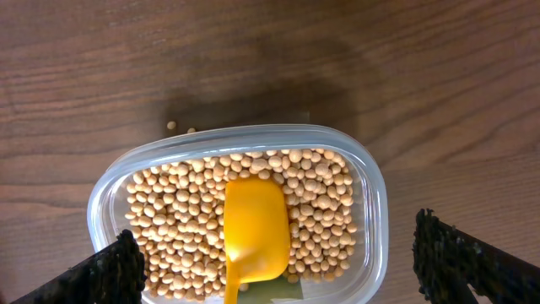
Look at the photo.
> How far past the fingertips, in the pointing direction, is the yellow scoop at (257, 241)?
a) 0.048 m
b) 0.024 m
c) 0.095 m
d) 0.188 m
a
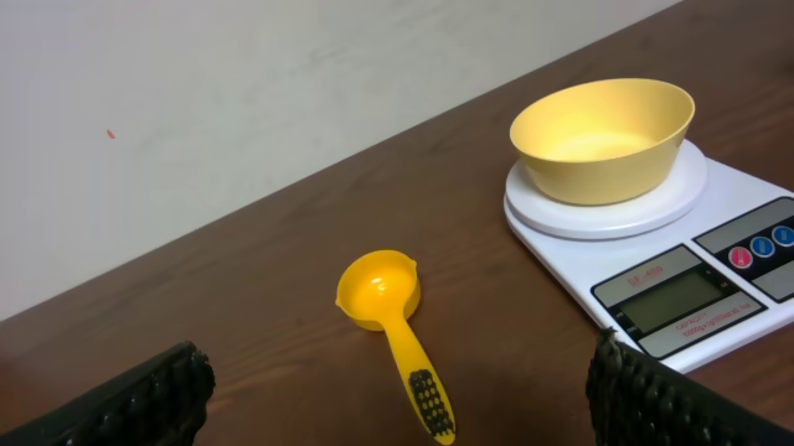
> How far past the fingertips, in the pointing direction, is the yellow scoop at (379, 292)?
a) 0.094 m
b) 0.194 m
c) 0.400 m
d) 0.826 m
b
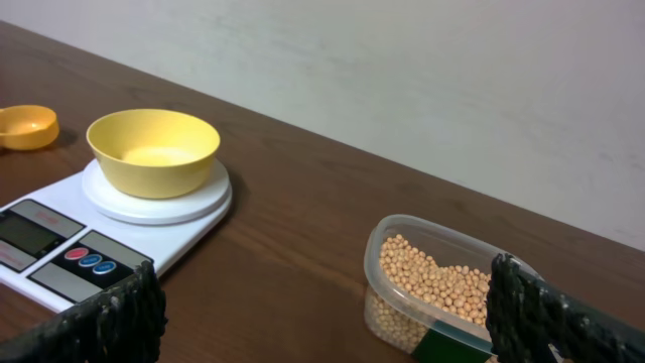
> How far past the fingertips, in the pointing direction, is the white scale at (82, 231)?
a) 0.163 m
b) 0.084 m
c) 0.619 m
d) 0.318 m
a
